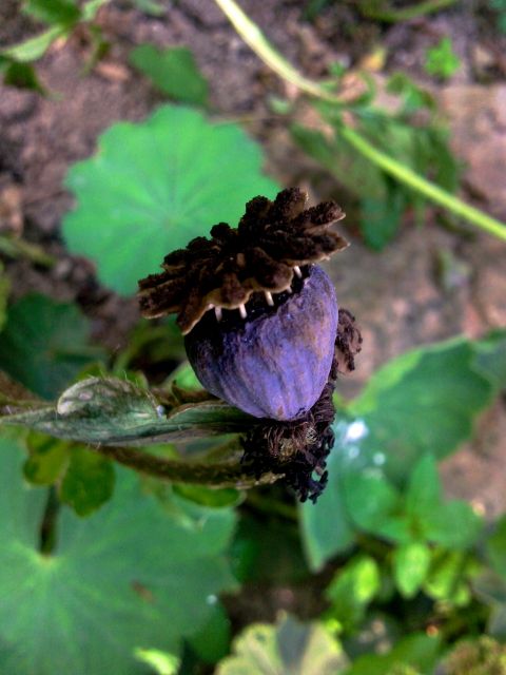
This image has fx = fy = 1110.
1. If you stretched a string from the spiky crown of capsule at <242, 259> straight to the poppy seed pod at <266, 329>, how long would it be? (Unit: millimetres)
9 mm
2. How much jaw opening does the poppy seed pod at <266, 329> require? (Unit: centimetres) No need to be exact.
2 cm
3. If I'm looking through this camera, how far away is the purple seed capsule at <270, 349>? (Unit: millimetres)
138 mm
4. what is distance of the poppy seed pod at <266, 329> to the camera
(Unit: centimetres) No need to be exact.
14 cm
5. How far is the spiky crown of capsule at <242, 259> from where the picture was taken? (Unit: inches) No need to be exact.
5 in
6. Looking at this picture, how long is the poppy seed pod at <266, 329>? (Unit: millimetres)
38 mm
